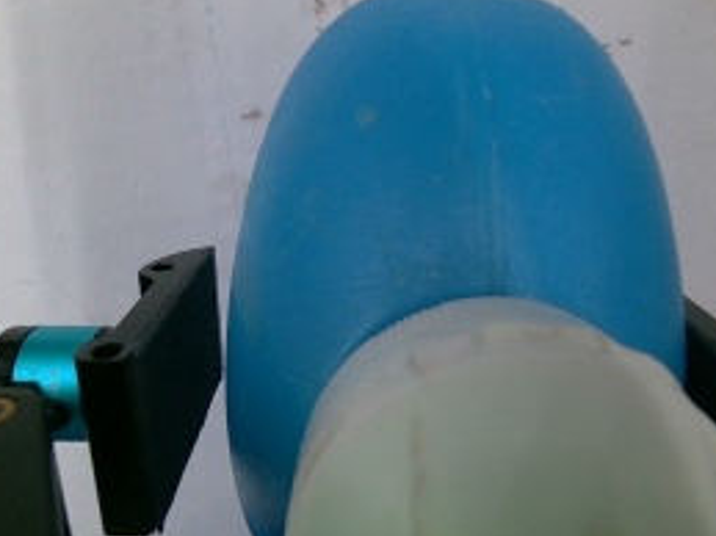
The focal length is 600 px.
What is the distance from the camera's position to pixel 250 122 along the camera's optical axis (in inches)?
8.48

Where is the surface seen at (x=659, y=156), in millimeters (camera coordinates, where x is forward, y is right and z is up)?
(221, 110, 41)

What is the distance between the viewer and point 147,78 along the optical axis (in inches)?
8.35

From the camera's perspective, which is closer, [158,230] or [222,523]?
[158,230]

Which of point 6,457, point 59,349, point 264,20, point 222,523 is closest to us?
point 6,457

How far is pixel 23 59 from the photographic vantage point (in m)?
0.210

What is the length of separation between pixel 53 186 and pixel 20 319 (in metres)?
0.053

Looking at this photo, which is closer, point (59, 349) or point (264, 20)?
point (59, 349)

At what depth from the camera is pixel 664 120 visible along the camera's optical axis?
0.219 metres

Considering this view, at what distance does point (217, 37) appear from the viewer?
210 millimetres

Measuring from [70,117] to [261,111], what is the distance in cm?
6.9

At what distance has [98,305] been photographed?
0.227 metres

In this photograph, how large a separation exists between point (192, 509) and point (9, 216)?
135 mm

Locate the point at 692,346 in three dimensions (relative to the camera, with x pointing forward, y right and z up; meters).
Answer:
(0.086, 0.048, -0.011)

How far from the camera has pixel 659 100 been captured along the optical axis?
0.714 ft

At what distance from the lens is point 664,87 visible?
217 millimetres

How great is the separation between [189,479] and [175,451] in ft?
0.558

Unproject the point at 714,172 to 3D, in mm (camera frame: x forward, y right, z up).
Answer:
(223, 131, 35)

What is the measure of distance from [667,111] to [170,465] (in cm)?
21.1

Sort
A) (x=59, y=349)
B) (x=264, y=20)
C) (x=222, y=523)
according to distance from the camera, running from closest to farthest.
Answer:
(x=59, y=349) → (x=264, y=20) → (x=222, y=523)

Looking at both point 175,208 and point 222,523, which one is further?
point 222,523

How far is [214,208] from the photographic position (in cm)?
22.1
